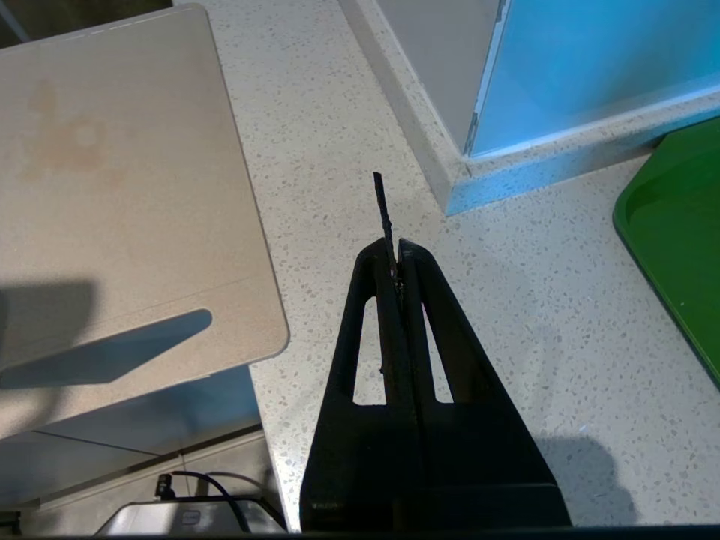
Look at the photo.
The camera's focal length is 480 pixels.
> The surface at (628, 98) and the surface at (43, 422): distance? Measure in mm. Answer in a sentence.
The distance from the surface at (628, 98) to the surface at (43, 422) is 467 mm.
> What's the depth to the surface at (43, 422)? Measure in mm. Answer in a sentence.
The surface at (43, 422) lies at roughly 310 mm from the camera.
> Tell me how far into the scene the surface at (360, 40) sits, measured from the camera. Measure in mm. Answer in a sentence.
Seen from the camera, the surface at (360, 40) lies at a depth of 453 mm.
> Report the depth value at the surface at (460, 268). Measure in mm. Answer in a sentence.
From the viewpoint of this photo, the surface at (460, 268) is 357 mm away.
